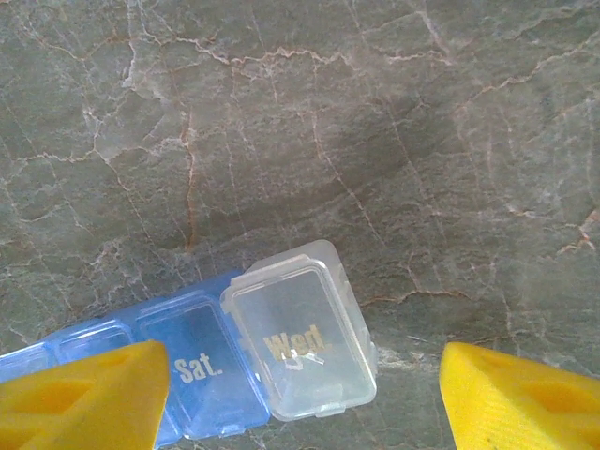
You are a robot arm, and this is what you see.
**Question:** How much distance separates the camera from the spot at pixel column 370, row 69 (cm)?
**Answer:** 9.3

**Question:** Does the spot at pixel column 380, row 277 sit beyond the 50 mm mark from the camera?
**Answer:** yes

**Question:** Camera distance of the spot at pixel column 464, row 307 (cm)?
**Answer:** 10.1

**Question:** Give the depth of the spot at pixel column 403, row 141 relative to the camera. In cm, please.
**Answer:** 9.5

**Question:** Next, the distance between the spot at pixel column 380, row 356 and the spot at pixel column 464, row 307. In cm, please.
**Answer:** 2.9

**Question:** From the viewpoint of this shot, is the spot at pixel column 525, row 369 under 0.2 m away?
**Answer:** yes

